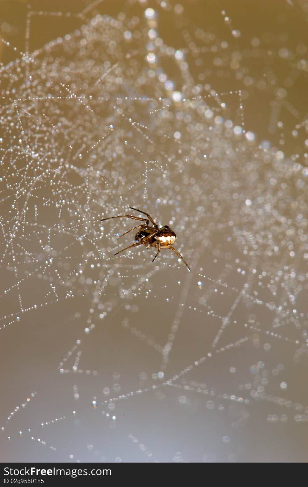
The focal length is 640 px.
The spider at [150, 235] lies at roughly 7.7 centimeters from the camera.
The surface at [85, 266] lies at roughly 8.1 centimeters from the camera.
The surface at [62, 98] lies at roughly 7.7 centimeters from the camera.
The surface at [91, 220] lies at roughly 7.8 centimeters from the camera.
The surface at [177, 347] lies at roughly 9.2 centimeters from the camera.
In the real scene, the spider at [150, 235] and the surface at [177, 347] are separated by 2.3 centimeters, point to point.
